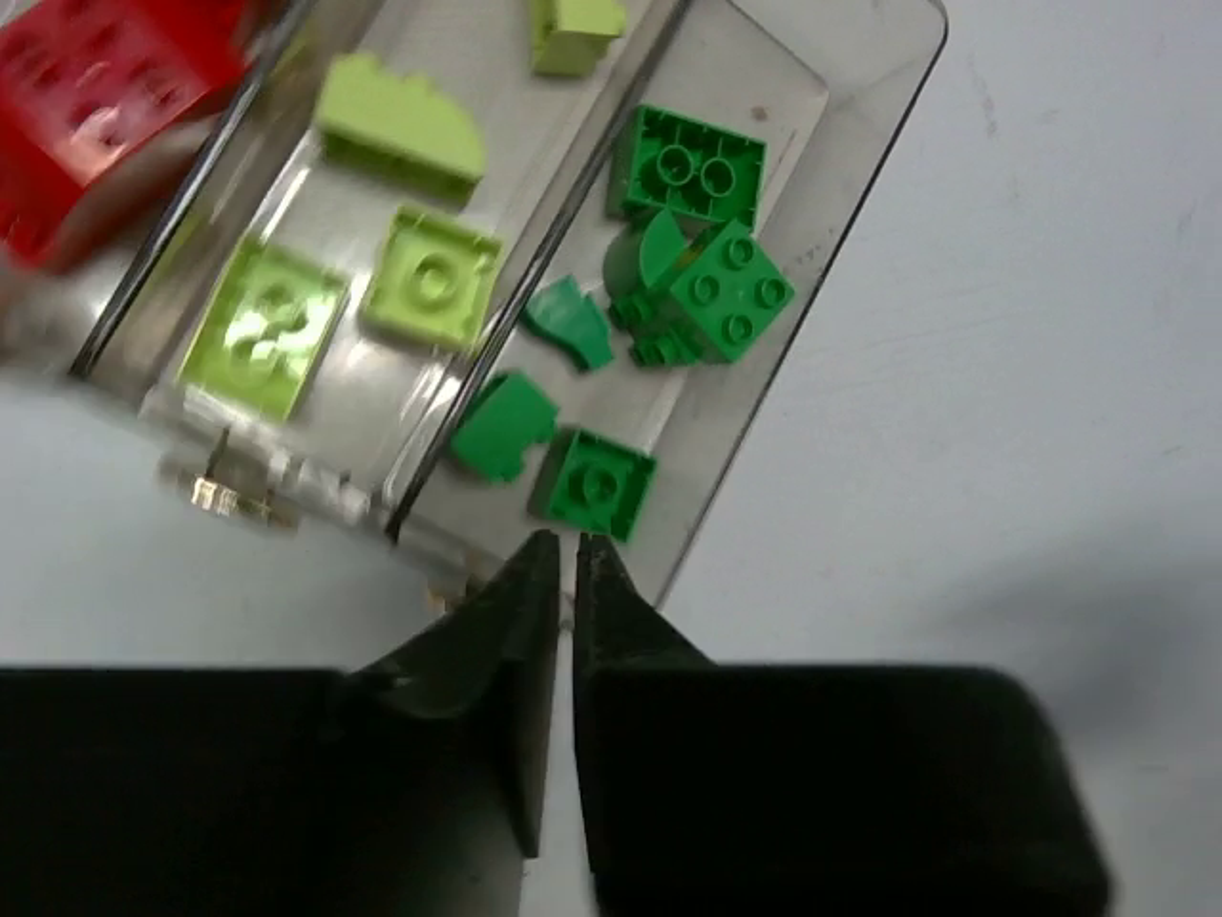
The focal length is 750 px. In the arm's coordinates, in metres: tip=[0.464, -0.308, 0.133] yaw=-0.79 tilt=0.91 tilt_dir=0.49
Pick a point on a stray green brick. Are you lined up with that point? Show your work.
Stray green brick: pixel (592, 486)
Spot straight below the gripper: (467, 506)
Error right in the picture ≈ 0.037 m
Error up in the picture ≈ 0.007 m
Picture right, in the arm's axes = (cos(yaw), sin(yaw)) = (cos(-0.79), sin(-0.79)) = (0.704, -0.710)
Picture up, in the arm's axes = (-sin(yaw), cos(yaw)) = (0.710, 0.704)
Move = error right * picture right + error up * picture up = 0.037 * (0.704, -0.710) + 0.007 * (0.710, 0.704) = (0.031, -0.021) m
New position = tip + move = (0.464, -0.308) + (0.031, -0.021) = (0.495, -0.329) m
Distance to move = sqrt(0.031^2 + (-0.021)^2) = 0.037 m
Lined up (within 0.02 m)? 0.037 >= 0.02, so no
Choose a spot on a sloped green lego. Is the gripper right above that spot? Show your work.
Sloped green lego: pixel (260, 339)
Spot straight below the gripper: (467, 506)
Error right in the picture ≈ -0.065 m
Error up in the picture ≈ 0.051 m
Picture right, in the arm's axes = (cos(yaw), sin(yaw)) = (cos(-0.79), sin(-0.79)) = (0.704, -0.710)
Picture up, in the arm's axes = (-sin(yaw), cos(yaw)) = (0.710, 0.704)
Move = error right * picture right + error up * picture up = -0.065 * (0.704, -0.710) + 0.051 * (0.710, 0.704) = (-0.010, 0.082) m
New position = tip + move = (0.464, -0.308) + (-0.010, 0.082) = (0.454, -0.226) m
Distance to move = sqrt((-0.010)^2 + 0.082^2) = 0.083 m
Lined up (within 0.02 m)? 0.083 >= 0.02, so no
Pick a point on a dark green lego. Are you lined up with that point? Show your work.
Dark green lego: pixel (676, 163)
Spot straight below the gripper: (467, 506)
Error right in the picture ≈ 0.066 m
Error up in the picture ≈ 0.116 m
Picture right, in the arm's axes = (cos(yaw), sin(yaw)) = (cos(-0.79), sin(-0.79)) = (0.704, -0.710)
Picture up, in the arm's axes = (-sin(yaw), cos(yaw)) = (0.710, 0.704)
Move = error right * picture right + error up * picture up = 0.066 * (0.704, -0.710) + 0.116 * (0.710, 0.704) = (0.129, 0.035) m
New position = tip + move = (0.464, -0.308) + (0.129, 0.035) = (0.593, -0.273) m
Distance to move = sqrt(0.129^2 + 0.035^2) = 0.134 m
Lined up (within 0.02 m)? 0.134 >= 0.02, so no
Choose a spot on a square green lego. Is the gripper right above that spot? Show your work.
Square green lego: pixel (430, 287)
Spot straight below the gripper: (467, 506)
Error right in the picture ≈ -0.019 m
Error up in the picture ≈ 0.065 m
Picture right, in the arm's axes = (cos(yaw), sin(yaw)) = (cos(-0.79), sin(-0.79)) = (0.704, -0.710)
Picture up, in the arm's axes = (-sin(yaw), cos(yaw)) = (0.710, 0.704)
Move = error right * picture right + error up * picture up = -0.019 * (0.704, -0.710) + 0.065 * (0.710, 0.704) = (0.033, 0.059) m
New position = tip + move = (0.464, -0.308) + (0.033, 0.059) = (0.497, -0.249) m
Distance to move = sqrt(0.033^2 + 0.059^2) = 0.068 m
Lined up (within 0.02 m)? 0.068 >= 0.02, so no
